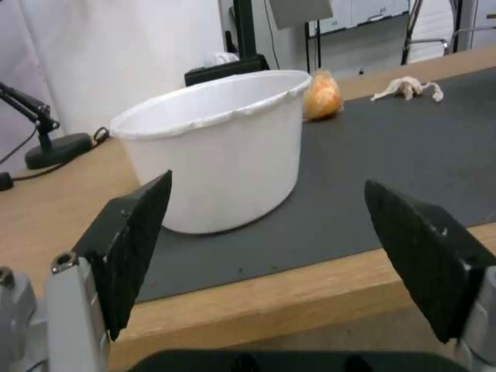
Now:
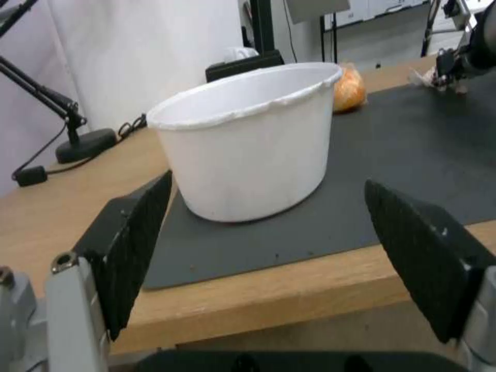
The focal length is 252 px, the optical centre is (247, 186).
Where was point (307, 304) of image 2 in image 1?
[270, 320]
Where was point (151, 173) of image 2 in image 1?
[123, 181]
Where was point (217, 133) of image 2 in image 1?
[179, 142]
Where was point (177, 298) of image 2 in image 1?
[136, 317]
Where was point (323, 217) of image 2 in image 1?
[291, 228]
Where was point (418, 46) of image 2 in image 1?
[398, 54]
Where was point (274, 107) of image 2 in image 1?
[237, 117]
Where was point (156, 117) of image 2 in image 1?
[120, 125]
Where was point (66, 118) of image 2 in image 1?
[36, 121]
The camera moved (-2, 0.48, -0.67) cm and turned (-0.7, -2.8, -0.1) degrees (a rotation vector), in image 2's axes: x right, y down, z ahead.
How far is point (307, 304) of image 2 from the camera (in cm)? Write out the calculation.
Same point in image 1: (270, 320)
Lens distortion: small, but non-square pixels can throw off triangulation
Depth by eye: about 19.4 cm
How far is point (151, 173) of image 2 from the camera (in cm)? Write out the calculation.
Same point in image 1: (123, 181)
Lens distortion: small
With the camera's turn undone = (123, 181) rotated by (0.7, 2.8, 0.1) degrees = (138, 178)
Parallax in x = 138 - 151 = -13 px
Pixels from centre = 138 - 247 = -109 px
Depth = (focal length * move right - pixels from centre * move ahead) / parallax = (252 * (-2) - (-109) * (-0.67)) / (-13) = (-504 - 73.03) / (-13) = -577.03 / (-13) = 44.4 cm
